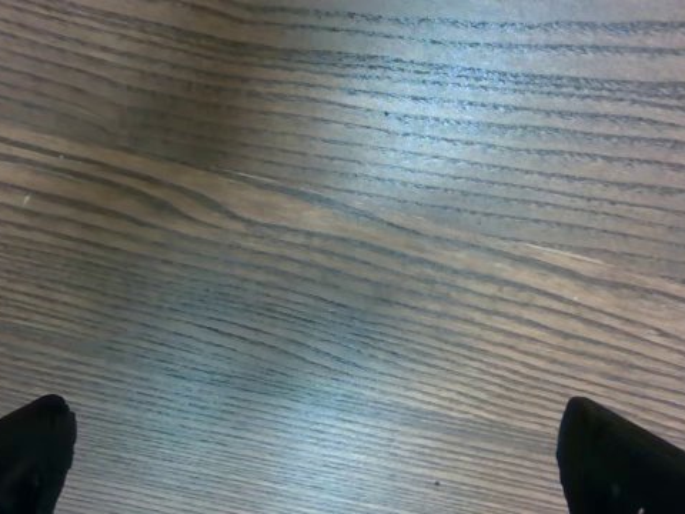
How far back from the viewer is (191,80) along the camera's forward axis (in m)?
0.140

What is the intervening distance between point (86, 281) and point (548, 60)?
0.554 feet

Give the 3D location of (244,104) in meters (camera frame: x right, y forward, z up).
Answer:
(-0.031, 0.143, 0.047)

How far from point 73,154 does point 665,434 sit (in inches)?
9.75

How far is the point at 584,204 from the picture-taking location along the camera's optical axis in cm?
16.2

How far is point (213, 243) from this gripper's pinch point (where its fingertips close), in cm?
8.1

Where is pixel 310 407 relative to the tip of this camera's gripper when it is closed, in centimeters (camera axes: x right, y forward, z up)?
(-0.5, 8.5, -2.4)

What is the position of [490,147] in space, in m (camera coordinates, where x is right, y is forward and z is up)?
(0.048, 0.154, 0.035)

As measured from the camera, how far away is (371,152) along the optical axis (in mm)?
151

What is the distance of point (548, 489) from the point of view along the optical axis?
20.1cm

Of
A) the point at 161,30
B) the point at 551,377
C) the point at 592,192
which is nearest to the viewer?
the point at 161,30

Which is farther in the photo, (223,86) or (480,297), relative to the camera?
(480,297)

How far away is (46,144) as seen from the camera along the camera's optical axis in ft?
0.465

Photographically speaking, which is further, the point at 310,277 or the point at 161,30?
the point at 310,277

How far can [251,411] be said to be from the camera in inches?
7.00

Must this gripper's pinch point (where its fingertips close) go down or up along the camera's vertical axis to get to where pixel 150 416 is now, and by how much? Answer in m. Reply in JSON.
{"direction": "down", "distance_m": 0.028}

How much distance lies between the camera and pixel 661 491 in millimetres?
67

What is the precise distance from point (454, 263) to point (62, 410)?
0.125 meters

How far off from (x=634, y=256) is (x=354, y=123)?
0.360ft

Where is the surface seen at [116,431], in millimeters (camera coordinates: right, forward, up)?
(-90, 176, -69)

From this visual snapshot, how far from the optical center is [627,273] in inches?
6.75

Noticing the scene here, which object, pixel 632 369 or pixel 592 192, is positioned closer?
pixel 592 192

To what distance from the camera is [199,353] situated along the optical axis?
168 mm

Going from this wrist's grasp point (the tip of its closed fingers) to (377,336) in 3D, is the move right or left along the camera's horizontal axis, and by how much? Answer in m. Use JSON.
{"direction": "right", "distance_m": 0.020}

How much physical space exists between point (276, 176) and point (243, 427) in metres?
0.100

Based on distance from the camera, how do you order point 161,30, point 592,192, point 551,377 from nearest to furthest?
point 161,30 < point 592,192 < point 551,377

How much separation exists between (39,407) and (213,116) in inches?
3.80
